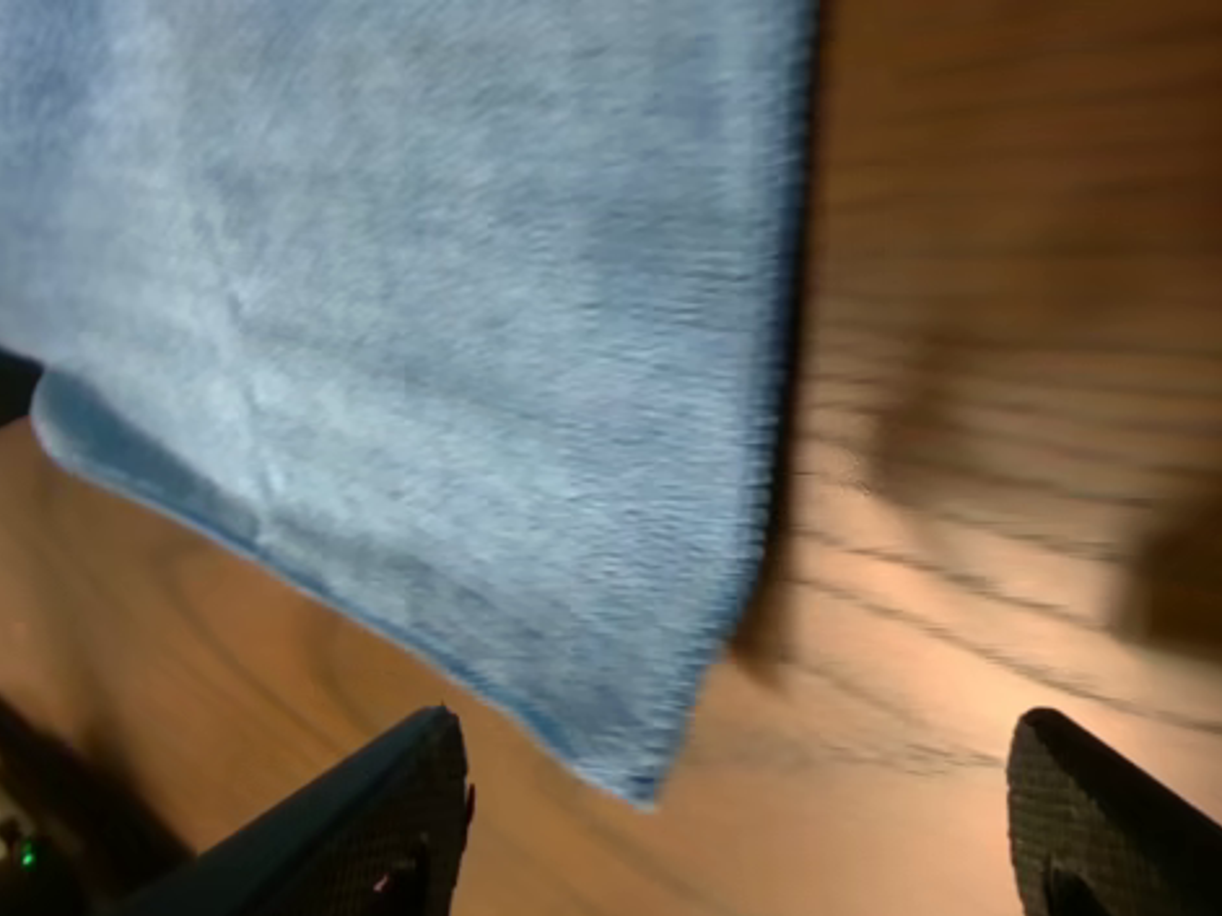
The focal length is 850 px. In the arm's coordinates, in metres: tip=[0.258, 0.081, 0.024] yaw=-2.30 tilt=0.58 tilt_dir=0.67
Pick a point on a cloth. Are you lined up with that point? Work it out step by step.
Cloth: pixel (377, 237)
Going straight down, the gripper lands at: (868, 628)
Error right in the image ≈ -0.107 m
Error up in the image ≈ 0.052 m
Image right, in the arm's axes = (cos(yaw), sin(yaw)) = (cos(-2.30), sin(-2.30)) = (-0.666, -0.746)
Image up, in the arm's axes = (-sin(yaw), cos(yaw)) = (0.746, -0.666)
Move = error right × image right + error up × image up = -0.107 × (-0.666, -0.746) + 0.052 × (0.746, -0.666) = (0.110, 0.045) m
Target = tip + move = (0.258, 0.081) + (0.110, 0.045) = (0.368, 0.126) m
Distance to move = √(0.110² + 0.045²) = 0.119 m
Lined up (within 0.02 m)? 0.119 ≥ 0.02, so no
